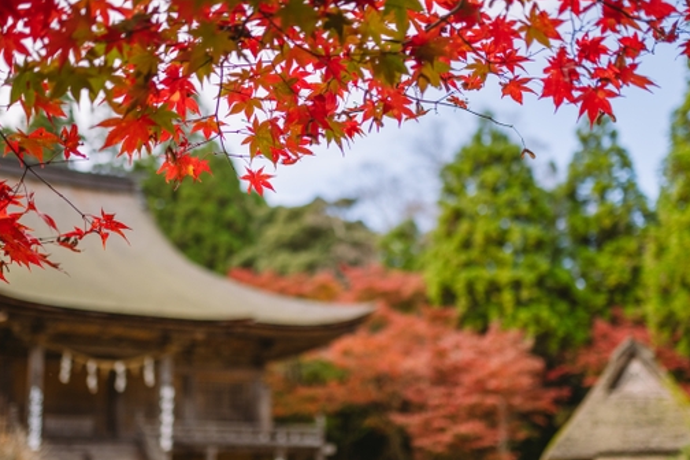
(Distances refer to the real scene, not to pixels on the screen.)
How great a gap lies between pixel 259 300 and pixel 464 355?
5.13m

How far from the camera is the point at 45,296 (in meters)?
14.6

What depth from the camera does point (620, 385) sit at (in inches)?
691

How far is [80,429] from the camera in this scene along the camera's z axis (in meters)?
16.1

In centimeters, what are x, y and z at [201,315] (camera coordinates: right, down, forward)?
(-275, 164, 1547)

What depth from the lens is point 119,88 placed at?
2.33 metres

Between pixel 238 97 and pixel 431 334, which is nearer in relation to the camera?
pixel 238 97

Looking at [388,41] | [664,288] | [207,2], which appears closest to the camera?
[207,2]

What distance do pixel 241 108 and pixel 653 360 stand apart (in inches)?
631

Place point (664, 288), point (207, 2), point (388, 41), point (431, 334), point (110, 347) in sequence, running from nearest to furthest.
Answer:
1. point (207, 2)
2. point (388, 41)
3. point (664, 288)
4. point (110, 347)
5. point (431, 334)

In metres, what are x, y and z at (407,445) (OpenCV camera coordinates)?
(1.84, 6.37, 23.75)

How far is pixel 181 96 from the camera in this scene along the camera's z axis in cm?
283

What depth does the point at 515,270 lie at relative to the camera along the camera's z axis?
901 inches

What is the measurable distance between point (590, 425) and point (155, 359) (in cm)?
909

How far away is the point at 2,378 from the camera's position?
51.4ft

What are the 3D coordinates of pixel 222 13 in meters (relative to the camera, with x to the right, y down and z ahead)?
(-0.36, -0.64, 2.42)

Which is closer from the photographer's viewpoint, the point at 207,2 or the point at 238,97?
the point at 207,2

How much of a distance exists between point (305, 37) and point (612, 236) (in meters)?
22.8

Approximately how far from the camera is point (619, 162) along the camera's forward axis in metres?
24.4

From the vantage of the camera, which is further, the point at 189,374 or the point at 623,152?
the point at 623,152

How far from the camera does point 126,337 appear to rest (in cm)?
1623

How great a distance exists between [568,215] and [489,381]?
7450 millimetres

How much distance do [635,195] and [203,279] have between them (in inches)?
515
